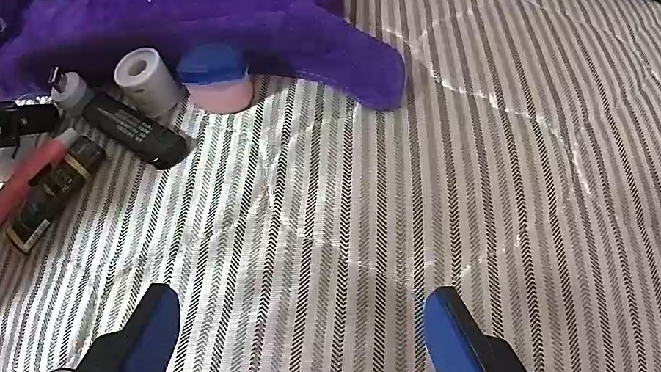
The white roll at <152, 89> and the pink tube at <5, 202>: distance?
It's about 116 millimetres.
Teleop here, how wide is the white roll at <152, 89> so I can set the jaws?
Around 27 millimetres across.
